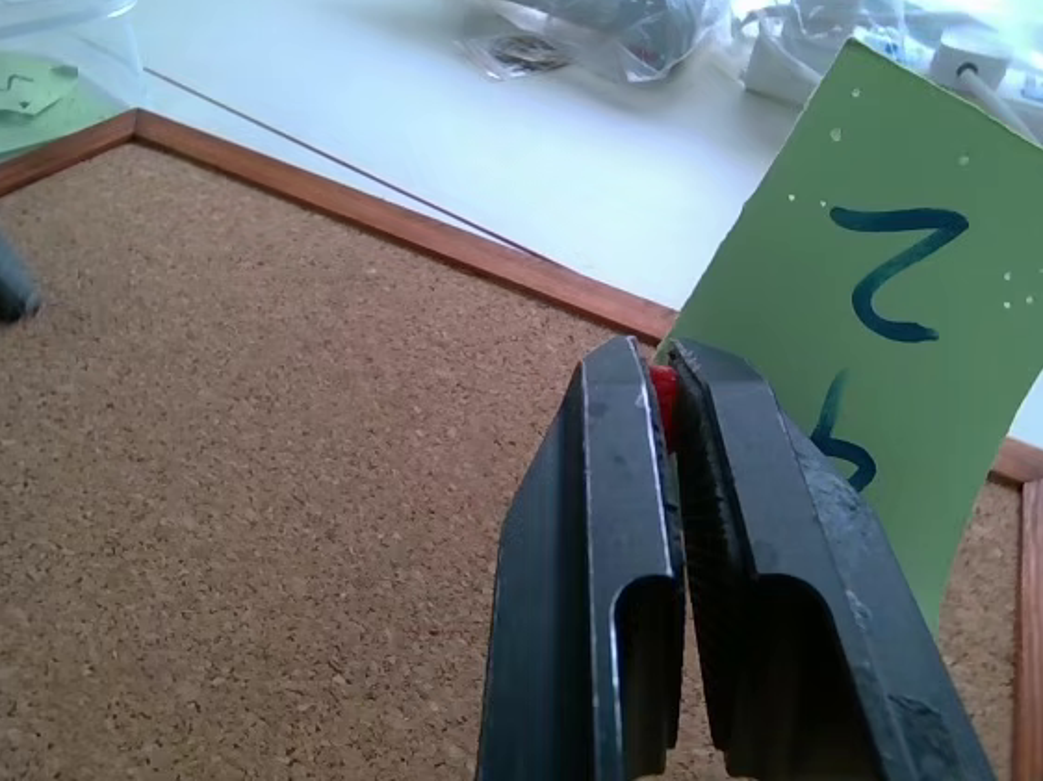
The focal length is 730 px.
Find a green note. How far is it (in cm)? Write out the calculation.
Location: (914, 256)
Endpoints: (731, 232), (1018, 406)
Size in pixels = sqrt((1018 - 731)^2 + (406 - 232)^2) = 336 px
Real size: about 4.9 cm
Depth = focal length * real size / size in pixels = 730 * 4.9 / 336 = 10.6 cm
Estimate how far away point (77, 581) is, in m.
0.163
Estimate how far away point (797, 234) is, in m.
0.110
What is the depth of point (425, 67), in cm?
38.3
